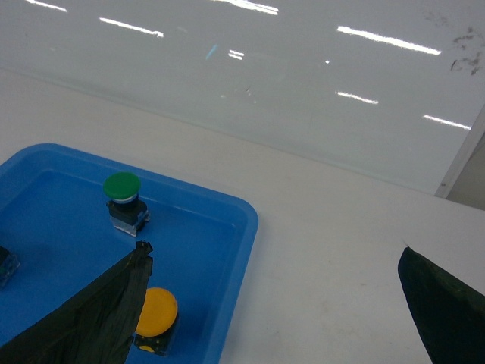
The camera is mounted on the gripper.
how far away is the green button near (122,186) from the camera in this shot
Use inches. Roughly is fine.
12 in
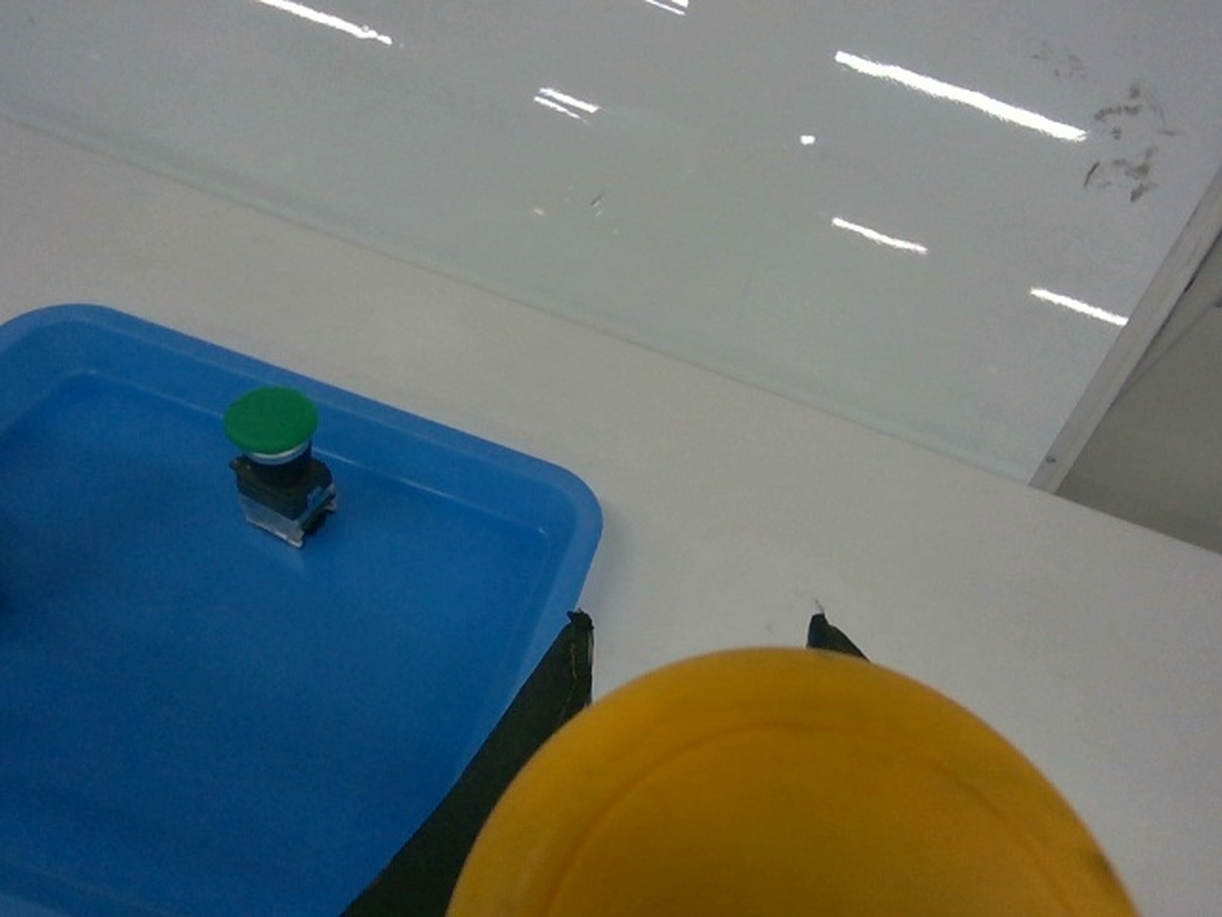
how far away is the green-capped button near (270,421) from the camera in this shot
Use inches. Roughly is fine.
13 in
